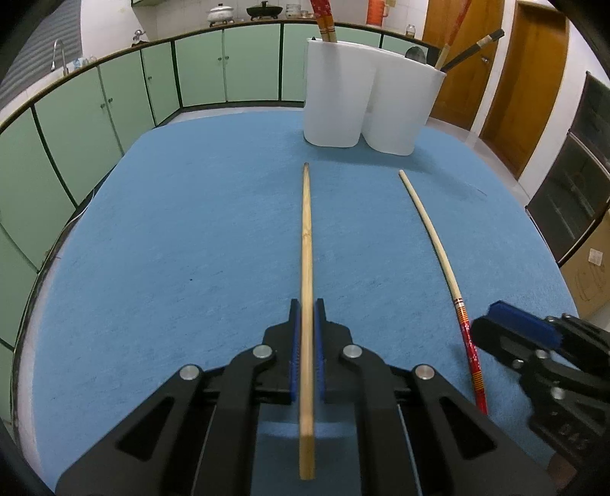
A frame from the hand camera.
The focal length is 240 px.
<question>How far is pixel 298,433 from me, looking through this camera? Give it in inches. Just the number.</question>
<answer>3.6</answer>
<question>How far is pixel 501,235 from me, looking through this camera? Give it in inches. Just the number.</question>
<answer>7.4</answer>
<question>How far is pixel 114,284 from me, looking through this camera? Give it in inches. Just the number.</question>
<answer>5.1</answer>
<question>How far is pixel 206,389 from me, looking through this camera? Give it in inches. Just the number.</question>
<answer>2.5</answer>
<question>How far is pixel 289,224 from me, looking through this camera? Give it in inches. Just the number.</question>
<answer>6.8</answer>
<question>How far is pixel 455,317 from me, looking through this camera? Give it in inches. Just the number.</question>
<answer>5.2</answer>
